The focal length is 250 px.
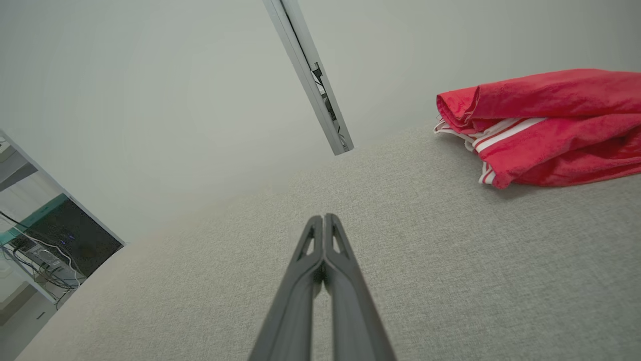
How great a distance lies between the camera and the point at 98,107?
2.359 feet

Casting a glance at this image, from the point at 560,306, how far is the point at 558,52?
2.496 ft

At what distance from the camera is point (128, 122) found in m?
0.743

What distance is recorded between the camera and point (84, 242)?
1.383 m

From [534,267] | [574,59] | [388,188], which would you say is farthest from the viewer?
[574,59]

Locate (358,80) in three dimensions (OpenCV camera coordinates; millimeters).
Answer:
(102, -322, 659)

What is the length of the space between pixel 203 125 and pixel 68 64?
0.391m

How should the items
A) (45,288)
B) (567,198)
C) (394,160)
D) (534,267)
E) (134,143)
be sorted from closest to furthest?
(534,267) → (567,198) → (394,160) → (134,143) → (45,288)

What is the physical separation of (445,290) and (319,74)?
0.637 meters

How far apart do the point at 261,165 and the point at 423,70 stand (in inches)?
21.20

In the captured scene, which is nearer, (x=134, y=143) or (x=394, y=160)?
(x=394, y=160)

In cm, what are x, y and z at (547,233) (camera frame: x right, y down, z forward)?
(16.8, 2.4, 17.9)

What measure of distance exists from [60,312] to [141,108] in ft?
1.825

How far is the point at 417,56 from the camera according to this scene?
2.019 ft

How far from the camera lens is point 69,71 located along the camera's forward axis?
0.662 meters

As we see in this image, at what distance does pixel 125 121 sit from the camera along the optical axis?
29.13 inches

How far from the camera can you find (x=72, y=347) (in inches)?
12.78

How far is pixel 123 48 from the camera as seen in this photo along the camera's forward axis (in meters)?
0.628

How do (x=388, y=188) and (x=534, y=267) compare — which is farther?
(x=388, y=188)

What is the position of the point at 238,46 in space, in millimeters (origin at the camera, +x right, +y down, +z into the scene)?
(-210, -392, 620)

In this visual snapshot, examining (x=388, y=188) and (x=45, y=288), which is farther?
(x=45, y=288)

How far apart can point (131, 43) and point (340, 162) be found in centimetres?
65.6

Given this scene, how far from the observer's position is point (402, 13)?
0.567 meters
